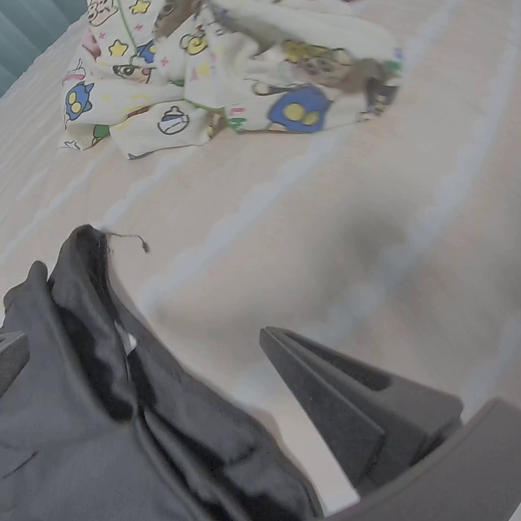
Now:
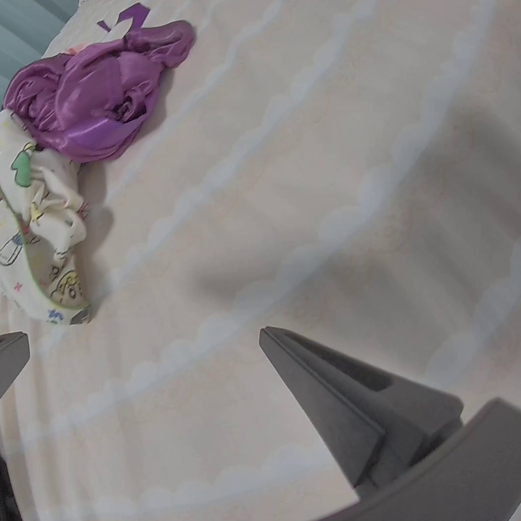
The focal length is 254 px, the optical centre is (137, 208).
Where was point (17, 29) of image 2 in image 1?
out of view
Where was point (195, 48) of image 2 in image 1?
out of view
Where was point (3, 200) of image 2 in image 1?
out of view
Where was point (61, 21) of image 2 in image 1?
out of view
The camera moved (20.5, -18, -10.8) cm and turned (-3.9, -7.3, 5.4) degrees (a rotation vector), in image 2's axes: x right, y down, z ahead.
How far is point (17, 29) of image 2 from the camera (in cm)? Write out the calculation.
Same point in image 1: out of view, so can't triangulate
Depth ≈ 107.5 cm
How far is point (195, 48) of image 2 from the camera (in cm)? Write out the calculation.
Same point in image 1: out of view, so can't triangulate
Depth ≈ 22.9 cm
